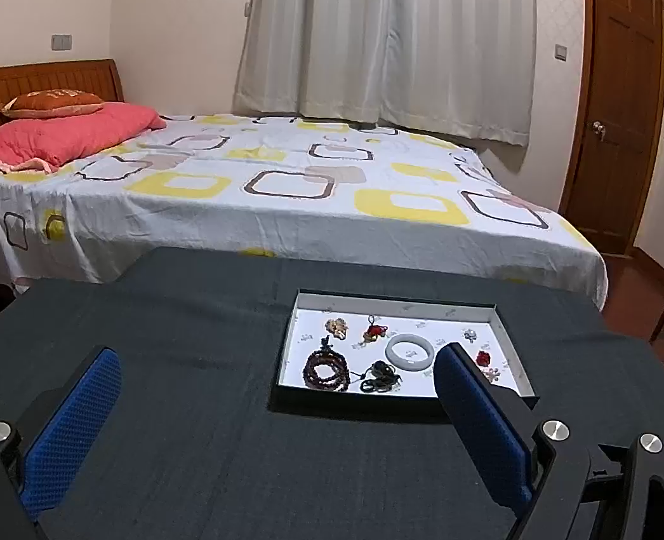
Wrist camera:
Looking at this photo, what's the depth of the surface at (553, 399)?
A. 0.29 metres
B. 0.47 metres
B. 0.47 metres
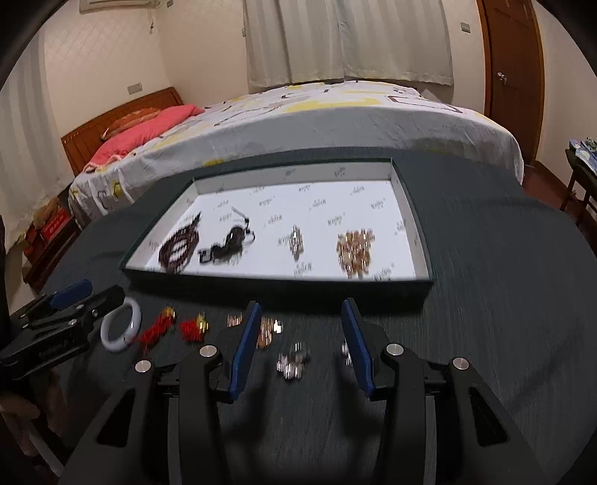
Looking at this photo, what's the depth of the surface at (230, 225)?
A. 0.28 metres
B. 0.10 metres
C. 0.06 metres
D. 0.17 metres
A. 0.28 metres
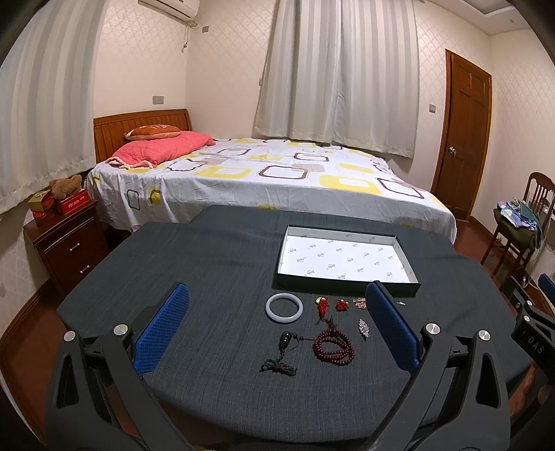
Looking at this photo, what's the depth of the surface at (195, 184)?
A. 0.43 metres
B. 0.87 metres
B. 0.87 metres
